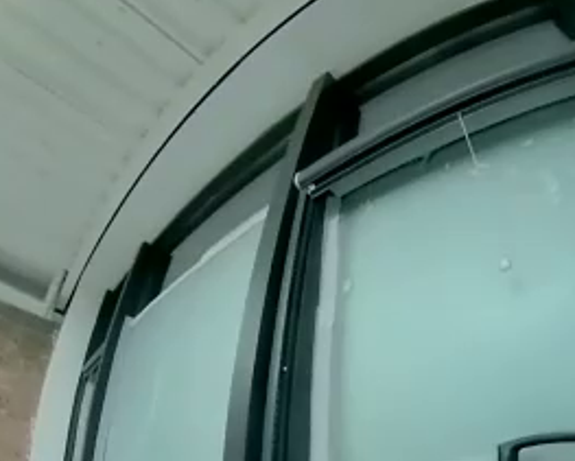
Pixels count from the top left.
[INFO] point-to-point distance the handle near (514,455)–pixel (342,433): 31.3 centimeters
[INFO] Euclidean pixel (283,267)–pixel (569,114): 68.3 centimeters
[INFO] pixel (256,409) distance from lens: 55.2 centimeters
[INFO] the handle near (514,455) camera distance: 24.7 centimeters
